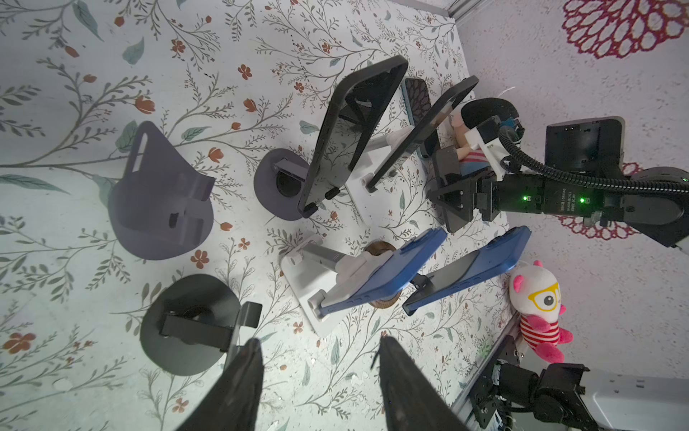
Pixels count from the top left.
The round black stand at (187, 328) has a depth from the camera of 21 cm.
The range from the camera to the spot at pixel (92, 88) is 22 cm.
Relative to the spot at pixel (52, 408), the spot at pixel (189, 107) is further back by 8 cm.
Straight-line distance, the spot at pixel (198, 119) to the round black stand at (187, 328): 20 cm.
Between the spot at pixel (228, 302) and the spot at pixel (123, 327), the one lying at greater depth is the spot at pixel (228, 302).
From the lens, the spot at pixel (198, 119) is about 26 cm away.
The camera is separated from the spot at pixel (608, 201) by 29 cm.
